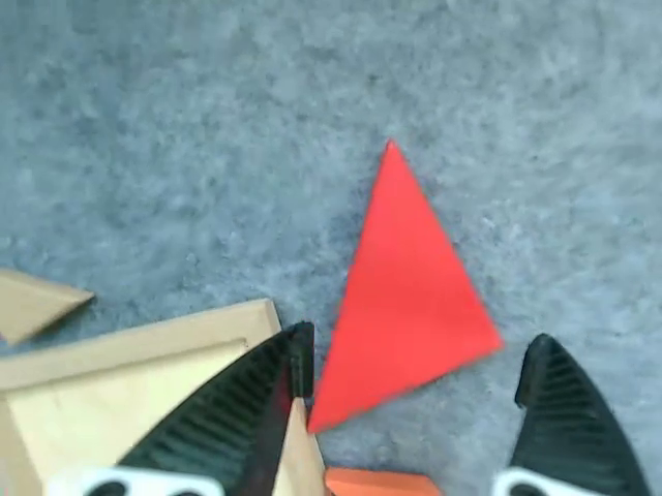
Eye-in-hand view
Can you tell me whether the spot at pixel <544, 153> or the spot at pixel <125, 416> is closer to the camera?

spot at pixel <544, 153>

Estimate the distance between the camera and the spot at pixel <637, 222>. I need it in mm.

132

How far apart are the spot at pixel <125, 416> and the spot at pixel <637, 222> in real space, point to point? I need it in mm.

175

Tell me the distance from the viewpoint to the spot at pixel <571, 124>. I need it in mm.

130

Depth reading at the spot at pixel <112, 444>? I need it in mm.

168

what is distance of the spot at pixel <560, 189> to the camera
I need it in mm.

133

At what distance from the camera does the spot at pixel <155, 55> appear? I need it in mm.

144

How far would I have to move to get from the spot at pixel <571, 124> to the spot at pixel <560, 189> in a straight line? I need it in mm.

18

